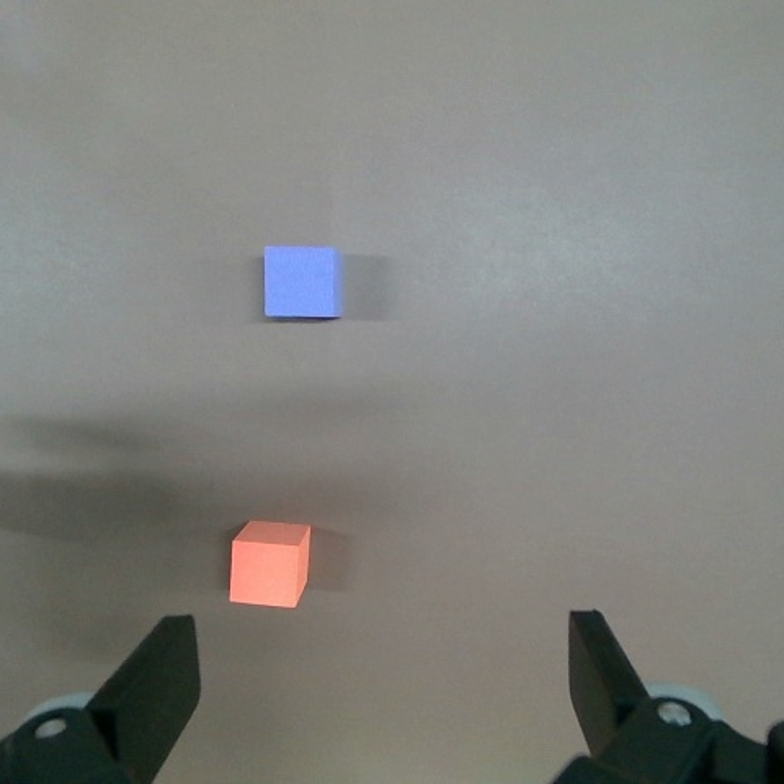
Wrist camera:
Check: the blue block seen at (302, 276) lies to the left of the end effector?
yes
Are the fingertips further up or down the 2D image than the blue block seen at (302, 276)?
down
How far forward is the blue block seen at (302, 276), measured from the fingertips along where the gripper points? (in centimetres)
39.0 centimetres
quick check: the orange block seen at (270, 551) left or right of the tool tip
left
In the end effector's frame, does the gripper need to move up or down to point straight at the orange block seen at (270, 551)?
down
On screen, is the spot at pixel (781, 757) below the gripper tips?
yes
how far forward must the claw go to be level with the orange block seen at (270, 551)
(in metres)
0.399 metres
